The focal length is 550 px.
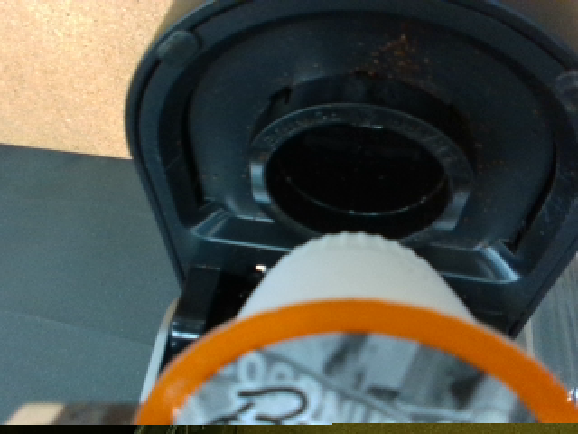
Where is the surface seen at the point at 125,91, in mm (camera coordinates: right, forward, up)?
(-161, 517, 116)

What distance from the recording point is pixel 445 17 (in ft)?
0.326

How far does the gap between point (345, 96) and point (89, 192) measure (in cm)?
50.2

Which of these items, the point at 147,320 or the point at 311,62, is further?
the point at 147,320

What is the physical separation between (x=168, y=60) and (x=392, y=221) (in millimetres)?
78

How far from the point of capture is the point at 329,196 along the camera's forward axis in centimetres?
16.9

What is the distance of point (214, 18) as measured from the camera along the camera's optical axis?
0.355 feet

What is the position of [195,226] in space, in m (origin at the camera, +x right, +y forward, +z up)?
(-0.032, 0.173, -0.003)

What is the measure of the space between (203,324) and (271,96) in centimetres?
8.4

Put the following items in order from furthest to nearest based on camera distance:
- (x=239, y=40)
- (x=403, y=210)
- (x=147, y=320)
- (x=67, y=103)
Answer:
(x=67, y=103) → (x=147, y=320) → (x=403, y=210) → (x=239, y=40)

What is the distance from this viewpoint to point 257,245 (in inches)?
6.86

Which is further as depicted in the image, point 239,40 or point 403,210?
point 403,210

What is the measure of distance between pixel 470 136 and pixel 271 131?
1.85 inches

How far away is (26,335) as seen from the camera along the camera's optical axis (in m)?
0.471

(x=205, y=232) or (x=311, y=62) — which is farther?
(x=205, y=232)

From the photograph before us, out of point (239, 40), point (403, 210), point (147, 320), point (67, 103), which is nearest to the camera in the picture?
point (239, 40)

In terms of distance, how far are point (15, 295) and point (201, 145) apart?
42.0 cm

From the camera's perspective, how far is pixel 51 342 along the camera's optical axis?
18.39 inches

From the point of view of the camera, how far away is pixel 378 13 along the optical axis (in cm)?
10.2

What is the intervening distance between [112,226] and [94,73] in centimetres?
14.5

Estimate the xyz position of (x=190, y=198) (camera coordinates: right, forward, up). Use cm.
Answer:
(-3.2, 16.5, 0.5)

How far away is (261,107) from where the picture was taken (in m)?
0.138

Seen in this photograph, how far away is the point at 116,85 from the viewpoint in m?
0.514
